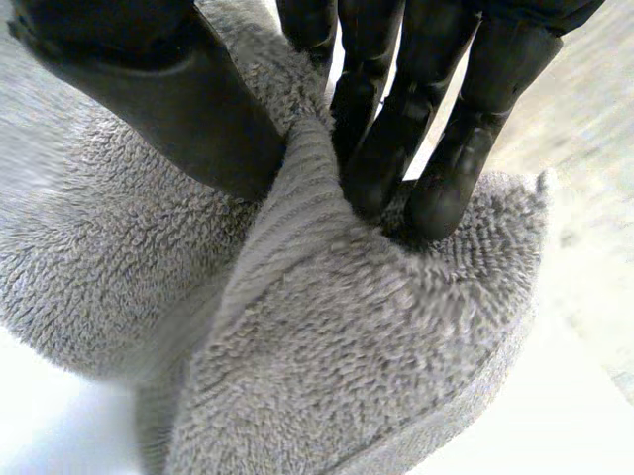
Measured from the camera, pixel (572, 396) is 46.1 cm away.
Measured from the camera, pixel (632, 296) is 50.3 cm away.
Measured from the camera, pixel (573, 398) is 46.1 cm away.
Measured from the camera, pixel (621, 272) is 50.9 cm away.
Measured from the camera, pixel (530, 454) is 35.0 cm away.
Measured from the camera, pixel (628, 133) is 49.9 cm away.
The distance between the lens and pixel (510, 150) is 59.5 cm.
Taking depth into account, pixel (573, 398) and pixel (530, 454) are 15.9 cm apart.
